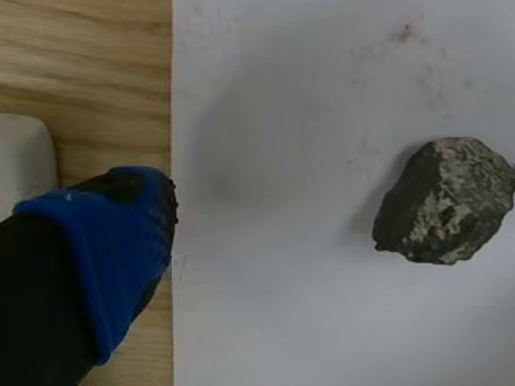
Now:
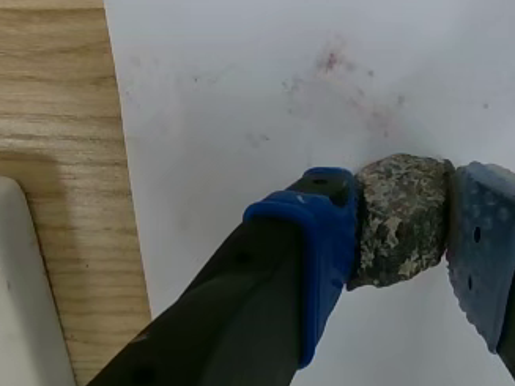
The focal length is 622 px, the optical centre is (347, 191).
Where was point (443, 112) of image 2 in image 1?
[510, 101]
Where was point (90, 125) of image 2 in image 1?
[133, 73]
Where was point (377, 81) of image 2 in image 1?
[448, 61]
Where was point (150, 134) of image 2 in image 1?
[199, 90]
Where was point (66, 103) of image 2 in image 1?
[112, 46]
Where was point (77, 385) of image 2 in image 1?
hidden
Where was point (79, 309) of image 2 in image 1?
hidden
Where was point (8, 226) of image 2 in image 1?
[34, 171]
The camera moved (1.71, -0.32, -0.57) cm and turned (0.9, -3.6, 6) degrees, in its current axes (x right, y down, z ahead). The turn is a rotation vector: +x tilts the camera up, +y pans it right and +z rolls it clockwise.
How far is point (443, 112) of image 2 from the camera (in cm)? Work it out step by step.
In image 1: (510, 101)
Lens distortion: small
Corrected for the turn = (510, 101) rotated by (-0.9, 3.6, -6) degrees = (542, 91)
Parallax in x = 542 - 443 = 99 px
Pixels from centre = 542 - 347 = 195 px
Depth = (focal length · move right - pixels from centre · move ahead) / parallax = (622 · 1.71 - 195 · (-0.57)) / 99 = (1063.62 - (-111.15)) / 99 = 1174.77 / 99 = 11.9 cm
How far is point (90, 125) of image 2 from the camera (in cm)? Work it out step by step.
In image 1: (133, 73)
Lens distortion: small
Corrected for the turn = (133, 73) rotated by (-0.9, 3.6, -6) degrees = (166, 106)
Parallax in x = 166 - 90 = 76 px
Pixels from centre = 166 - 347 = -181 px
Depth = (focal length · move right - pixels from centre · move ahead) / parallax = (622 · 1.71 - (-181) · (-0.57)) / 76 = (1063.62 - 103.17) / 76 = 960.45 / 76 = 12.6 cm
